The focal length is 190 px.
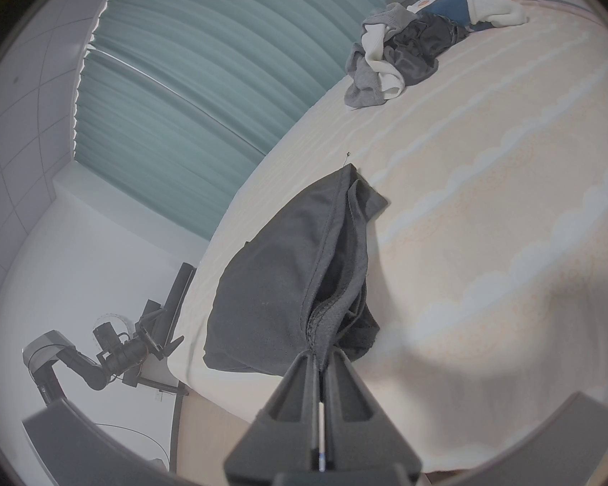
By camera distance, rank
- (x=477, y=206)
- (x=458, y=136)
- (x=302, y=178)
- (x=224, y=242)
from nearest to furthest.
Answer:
(x=477, y=206)
(x=458, y=136)
(x=302, y=178)
(x=224, y=242)

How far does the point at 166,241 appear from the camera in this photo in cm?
219.8

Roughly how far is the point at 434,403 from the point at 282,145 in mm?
1069

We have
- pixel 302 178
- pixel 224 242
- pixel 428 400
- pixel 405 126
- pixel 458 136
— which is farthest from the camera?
pixel 224 242

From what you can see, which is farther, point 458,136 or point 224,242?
point 224,242

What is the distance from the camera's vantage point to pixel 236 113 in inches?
54.28

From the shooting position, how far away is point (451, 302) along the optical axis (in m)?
0.077

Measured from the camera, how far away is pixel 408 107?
19.9 cm

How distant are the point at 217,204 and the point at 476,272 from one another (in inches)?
94.01

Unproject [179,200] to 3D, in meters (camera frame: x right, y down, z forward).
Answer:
(-1.551, -0.538, 2.070)

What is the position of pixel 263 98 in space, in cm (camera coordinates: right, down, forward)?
(-34.2, -117.8, 128.8)

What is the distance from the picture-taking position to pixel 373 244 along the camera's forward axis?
0.141m

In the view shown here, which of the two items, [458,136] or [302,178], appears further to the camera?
[302,178]

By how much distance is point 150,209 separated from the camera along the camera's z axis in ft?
7.127

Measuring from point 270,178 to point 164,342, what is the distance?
2.223 meters

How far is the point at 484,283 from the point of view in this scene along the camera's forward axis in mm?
67

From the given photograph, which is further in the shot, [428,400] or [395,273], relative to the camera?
[395,273]

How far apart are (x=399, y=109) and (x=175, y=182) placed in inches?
93.71

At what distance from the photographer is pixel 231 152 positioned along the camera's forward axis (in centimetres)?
164.5

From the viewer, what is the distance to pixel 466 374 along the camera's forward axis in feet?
0.177

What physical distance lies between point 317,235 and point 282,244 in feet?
0.185

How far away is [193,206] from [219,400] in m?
2.400

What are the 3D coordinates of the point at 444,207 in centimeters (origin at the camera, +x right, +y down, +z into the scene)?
(9.4, -2.6, 10.5)
